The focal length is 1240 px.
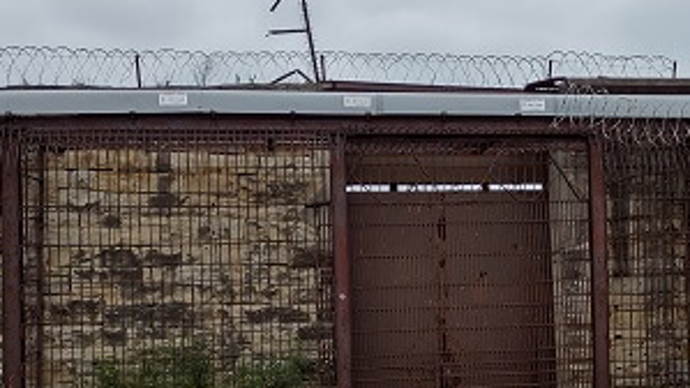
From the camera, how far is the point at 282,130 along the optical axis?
50.5 feet

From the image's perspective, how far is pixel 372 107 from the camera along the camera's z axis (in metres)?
15.3

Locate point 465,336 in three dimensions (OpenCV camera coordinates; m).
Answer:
(1.58, 1.88, 16.28)

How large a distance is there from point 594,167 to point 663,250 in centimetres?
183

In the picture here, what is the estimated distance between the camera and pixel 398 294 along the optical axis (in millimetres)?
16331

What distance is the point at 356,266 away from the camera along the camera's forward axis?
1625 cm

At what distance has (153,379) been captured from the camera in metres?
15.5

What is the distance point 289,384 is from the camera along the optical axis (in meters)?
15.5

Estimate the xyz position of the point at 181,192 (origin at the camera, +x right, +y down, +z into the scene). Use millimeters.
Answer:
(-2092, -3, 16387)

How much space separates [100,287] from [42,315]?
800 millimetres

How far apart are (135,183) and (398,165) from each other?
11.2ft

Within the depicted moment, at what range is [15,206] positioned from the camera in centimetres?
1529

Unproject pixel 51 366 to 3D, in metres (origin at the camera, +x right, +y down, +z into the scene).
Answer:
(-3.64, 2.17, 15.95)

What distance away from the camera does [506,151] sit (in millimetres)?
16028

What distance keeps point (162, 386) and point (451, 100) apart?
500cm

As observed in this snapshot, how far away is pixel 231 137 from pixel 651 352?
6258 millimetres

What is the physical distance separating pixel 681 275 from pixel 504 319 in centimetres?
251

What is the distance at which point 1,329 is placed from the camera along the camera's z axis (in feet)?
52.9
